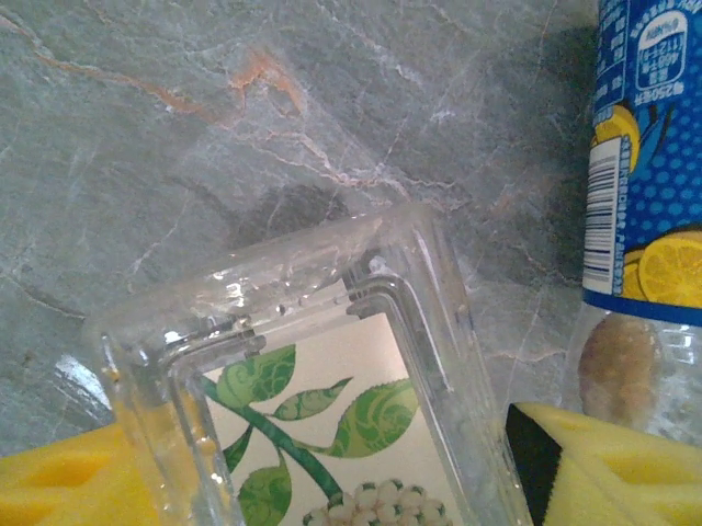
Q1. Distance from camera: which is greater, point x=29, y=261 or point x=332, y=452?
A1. Point x=29, y=261.

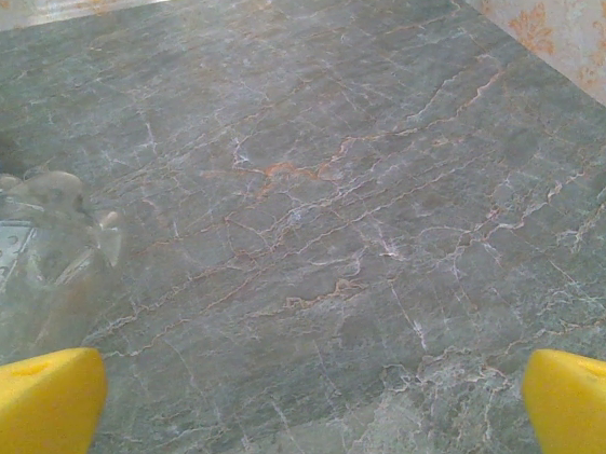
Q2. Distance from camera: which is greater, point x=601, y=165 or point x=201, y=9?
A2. Point x=201, y=9.

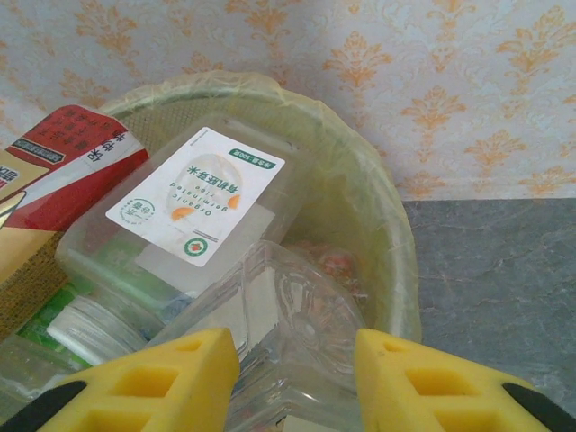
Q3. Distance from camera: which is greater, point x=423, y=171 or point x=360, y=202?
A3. Point x=423, y=171.

